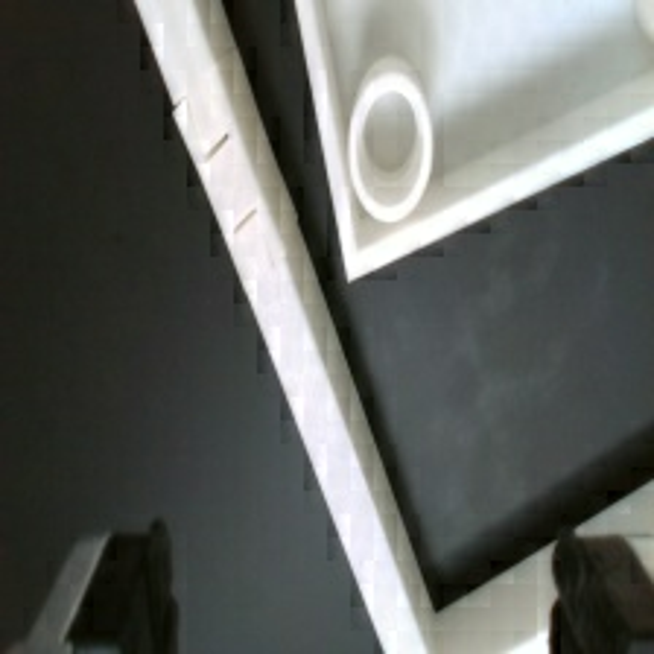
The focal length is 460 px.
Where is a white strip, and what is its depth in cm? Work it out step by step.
Location: (293, 337)
Endpoints: (263, 333), (327, 310)
Span in the image = √((327 − 263)² + (333 − 310)²) = 68 px
Real span ≈ 3.2 cm
Distance from the camera = focal length × real span ÷ span in the image = 460 × 3.2 ÷ 68 = 21.6 cm
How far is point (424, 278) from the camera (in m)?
0.219
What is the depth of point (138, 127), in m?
0.216
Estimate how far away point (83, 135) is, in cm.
22.0
